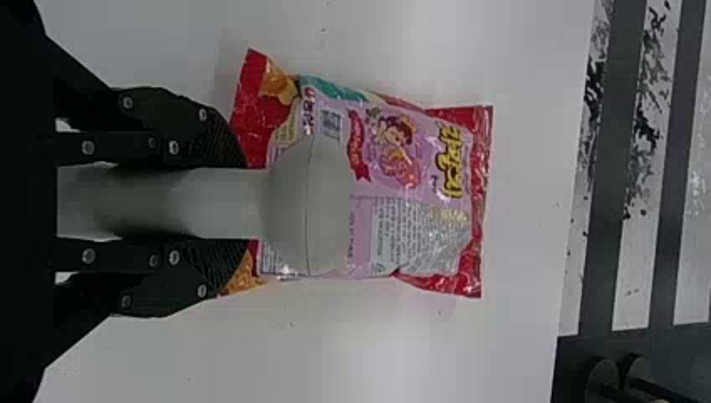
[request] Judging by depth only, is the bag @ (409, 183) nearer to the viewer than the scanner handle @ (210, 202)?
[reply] No.
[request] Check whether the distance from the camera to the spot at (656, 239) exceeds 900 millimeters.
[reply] Yes.
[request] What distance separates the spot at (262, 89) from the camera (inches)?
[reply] Roughly 10.3 inches.
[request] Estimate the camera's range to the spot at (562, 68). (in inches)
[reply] Roughly 18.6 inches.
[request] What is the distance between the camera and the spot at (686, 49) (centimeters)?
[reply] Roughly 228.4 centimeters.
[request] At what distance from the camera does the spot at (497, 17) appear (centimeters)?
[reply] Roughly 41.2 centimeters.
